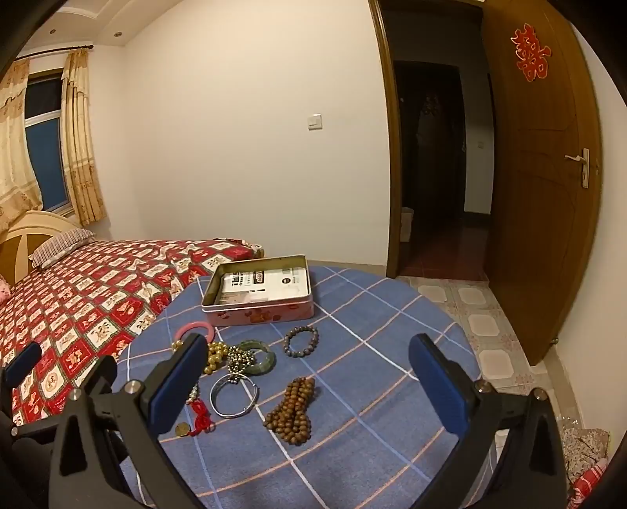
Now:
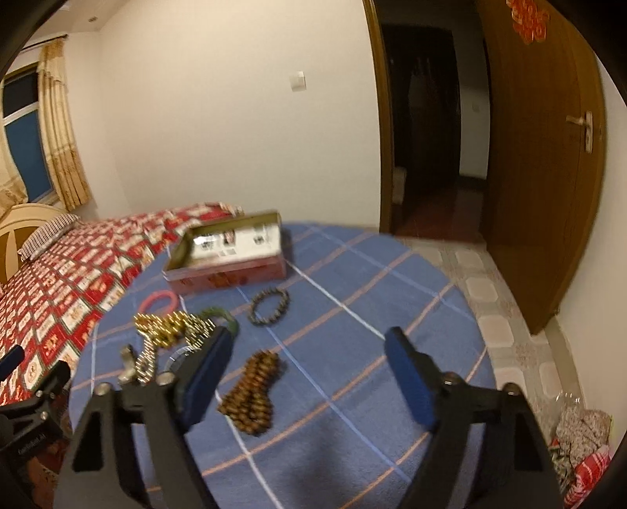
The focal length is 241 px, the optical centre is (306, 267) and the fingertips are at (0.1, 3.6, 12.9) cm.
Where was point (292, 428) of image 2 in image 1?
[327, 438]
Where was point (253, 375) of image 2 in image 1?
[295, 396]
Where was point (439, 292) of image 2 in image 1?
[444, 330]
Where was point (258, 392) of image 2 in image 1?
[299, 409]
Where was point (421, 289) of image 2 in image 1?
[428, 327]
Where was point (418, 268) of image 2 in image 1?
[425, 311]
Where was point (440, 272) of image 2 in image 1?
[444, 313]
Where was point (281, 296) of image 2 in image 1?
[312, 333]
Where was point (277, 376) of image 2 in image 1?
[313, 397]
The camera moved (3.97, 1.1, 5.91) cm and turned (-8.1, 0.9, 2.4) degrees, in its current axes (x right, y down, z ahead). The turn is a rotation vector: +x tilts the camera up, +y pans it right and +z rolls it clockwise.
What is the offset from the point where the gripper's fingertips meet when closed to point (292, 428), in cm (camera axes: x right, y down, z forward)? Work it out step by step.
Same point in image 1: (327, 438)
Lens distortion: too large to triangulate
Depth ~ 17.8 cm
Right of the camera ~ -1.2 cm
Down from the camera ~ 14.2 cm
From the fingertips = (right, down, depth) - fingertips = (-1.2, 14.2, 17.8) - (0.1, 3.6, 12.9) = (-1.3, 10.6, 4.9) cm
Between the fingers? no
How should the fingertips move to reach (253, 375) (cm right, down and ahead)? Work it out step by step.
Same point in image 1: (295, 396)
Lens distortion: too large to triangulate
Depth ~ 21.0 cm
Right of the camera ~ -5.1 cm
Down from the camera ~ 10.4 cm
From the fingertips = (right, down, depth) - fingertips = (-5.1, 10.4, 21.0) - (0.1, 3.6, 12.9) = (-5.2, 6.8, 8.1) cm
Between the fingers? no
